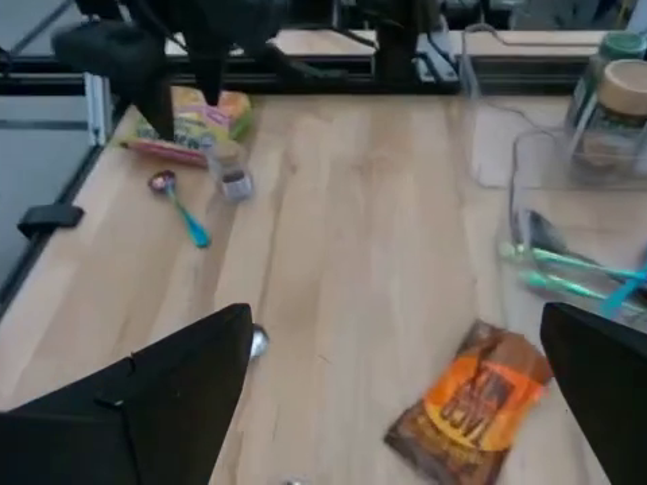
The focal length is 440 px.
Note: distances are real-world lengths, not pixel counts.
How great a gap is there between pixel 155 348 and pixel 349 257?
342 millimetres

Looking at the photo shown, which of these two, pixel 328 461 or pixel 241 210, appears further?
pixel 241 210

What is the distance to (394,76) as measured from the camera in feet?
1.898

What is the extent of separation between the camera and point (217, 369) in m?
0.087

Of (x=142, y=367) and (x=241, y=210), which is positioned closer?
(x=142, y=367)

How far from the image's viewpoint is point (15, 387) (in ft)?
1.170

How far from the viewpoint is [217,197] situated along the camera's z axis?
0.482 meters

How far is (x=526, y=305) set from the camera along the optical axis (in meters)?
0.369

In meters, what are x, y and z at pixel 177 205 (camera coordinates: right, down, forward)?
(-0.155, -0.039, 0.477)

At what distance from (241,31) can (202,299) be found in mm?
224

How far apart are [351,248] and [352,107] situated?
0.239 m

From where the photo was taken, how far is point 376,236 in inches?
16.96

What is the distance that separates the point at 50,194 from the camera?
49.5 centimetres

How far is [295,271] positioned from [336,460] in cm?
16.9

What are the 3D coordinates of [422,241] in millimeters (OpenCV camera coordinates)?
(98, -1, 423)

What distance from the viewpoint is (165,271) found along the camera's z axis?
1.383ft

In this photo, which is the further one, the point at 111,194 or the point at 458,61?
the point at 458,61
